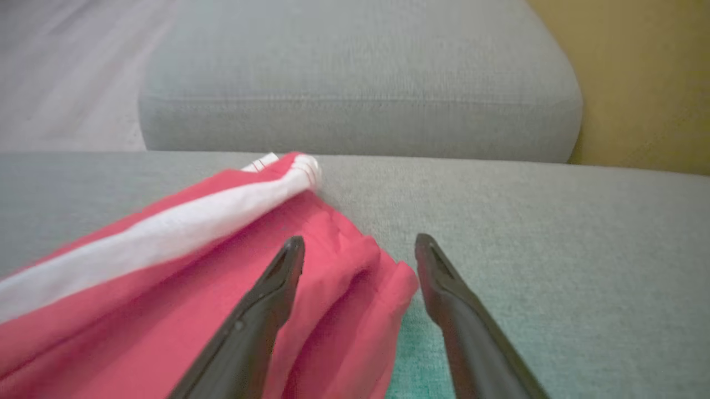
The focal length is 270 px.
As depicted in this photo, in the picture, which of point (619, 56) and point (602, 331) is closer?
point (602, 331)

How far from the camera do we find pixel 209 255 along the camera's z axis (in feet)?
0.473

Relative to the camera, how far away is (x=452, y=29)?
1.057 feet

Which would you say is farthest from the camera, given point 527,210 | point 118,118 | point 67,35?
point 67,35

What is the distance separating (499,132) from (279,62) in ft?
0.837

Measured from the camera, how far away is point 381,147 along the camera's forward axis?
0.307 metres

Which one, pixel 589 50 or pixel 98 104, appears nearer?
pixel 589 50

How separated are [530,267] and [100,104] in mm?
1179

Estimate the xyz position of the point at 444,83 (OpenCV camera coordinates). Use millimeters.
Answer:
(95, -150, 291)

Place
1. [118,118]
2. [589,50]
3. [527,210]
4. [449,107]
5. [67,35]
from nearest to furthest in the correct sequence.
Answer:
[527,210] → [449,107] → [589,50] → [118,118] → [67,35]

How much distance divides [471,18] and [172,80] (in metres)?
0.367

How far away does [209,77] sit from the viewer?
29.3cm

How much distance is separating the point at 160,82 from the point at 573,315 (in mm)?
419

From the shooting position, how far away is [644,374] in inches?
4.53

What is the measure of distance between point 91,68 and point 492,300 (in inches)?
55.18

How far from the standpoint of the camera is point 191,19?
13.78 inches

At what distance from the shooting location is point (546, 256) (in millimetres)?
145

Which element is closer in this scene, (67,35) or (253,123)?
(253,123)

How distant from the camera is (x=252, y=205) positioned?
0.145 meters

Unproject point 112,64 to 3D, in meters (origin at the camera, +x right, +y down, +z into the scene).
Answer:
(-0.865, -0.564, 0.930)

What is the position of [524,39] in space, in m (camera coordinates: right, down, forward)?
(0.212, -0.230, 0.334)

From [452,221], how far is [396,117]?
177mm

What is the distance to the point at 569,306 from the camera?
13.1 centimetres
